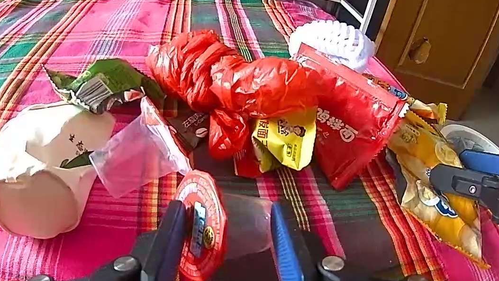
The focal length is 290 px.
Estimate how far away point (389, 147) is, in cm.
19.2
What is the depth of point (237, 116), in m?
0.17
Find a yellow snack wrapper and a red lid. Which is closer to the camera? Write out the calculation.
Yellow snack wrapper: pixel (287, 136), depth ~ 16.6 cm
Red lid: pixel (203, 252), depth ~ 10.6 cm
Depths: 10.6 < 16.6
Closer to the camera: red lid
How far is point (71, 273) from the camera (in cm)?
11.0
